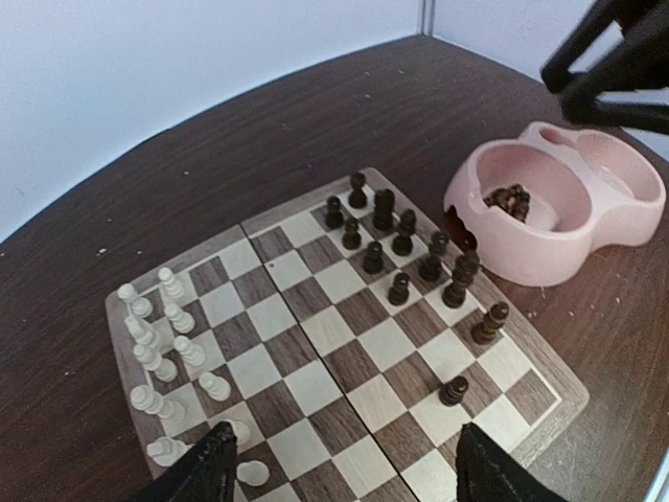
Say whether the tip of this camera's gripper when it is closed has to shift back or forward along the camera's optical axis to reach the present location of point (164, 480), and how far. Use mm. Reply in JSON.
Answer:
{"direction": "back", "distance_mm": 33}

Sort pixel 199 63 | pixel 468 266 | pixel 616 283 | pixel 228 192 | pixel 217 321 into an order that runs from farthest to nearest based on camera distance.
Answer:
1. pixel 199 63
2. pixel 228 192
3. pixel 616 283
4. pixel 217 321
5. pixel 468 266

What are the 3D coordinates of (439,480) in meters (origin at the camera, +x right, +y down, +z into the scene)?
(0.059, 0.134, 0.181)

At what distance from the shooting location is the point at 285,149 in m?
0.421

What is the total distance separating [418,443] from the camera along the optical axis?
7.71 inches

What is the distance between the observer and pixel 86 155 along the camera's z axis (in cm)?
41.4

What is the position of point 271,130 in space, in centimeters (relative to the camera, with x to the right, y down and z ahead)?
(-9.8, -17.8, 45.1)

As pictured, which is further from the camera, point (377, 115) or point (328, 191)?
point (377, 115)

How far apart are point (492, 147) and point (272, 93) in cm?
36.9

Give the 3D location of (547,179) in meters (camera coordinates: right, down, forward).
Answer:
(0.223, -0.089, 0.334)

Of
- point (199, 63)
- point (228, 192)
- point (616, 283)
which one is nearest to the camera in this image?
point (616, 283)

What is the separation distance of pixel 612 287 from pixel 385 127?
0.340 metres

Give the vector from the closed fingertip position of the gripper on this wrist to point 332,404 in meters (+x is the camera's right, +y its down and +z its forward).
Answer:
(-0.008, 0.040, 0.121)

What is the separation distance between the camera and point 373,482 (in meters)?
0.183

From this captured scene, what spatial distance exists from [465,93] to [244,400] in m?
0.546

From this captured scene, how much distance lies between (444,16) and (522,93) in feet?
1.071

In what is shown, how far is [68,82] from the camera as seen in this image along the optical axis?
333 millimetres

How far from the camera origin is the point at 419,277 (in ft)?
0.893

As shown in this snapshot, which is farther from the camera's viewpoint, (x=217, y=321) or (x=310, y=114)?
(x=310, y=114)

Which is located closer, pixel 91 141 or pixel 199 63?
pixel 91 141

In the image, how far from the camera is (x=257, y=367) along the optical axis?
0.754 ft

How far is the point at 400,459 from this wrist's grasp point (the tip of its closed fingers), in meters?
0.124

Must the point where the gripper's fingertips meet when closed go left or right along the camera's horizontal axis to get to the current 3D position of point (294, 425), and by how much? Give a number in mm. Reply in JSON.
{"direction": "left", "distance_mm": 32}

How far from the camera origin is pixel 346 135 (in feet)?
1.429

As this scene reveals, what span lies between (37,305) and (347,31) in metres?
0.668

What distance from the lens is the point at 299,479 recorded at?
185 mm

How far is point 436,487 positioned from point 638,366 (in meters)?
0.223
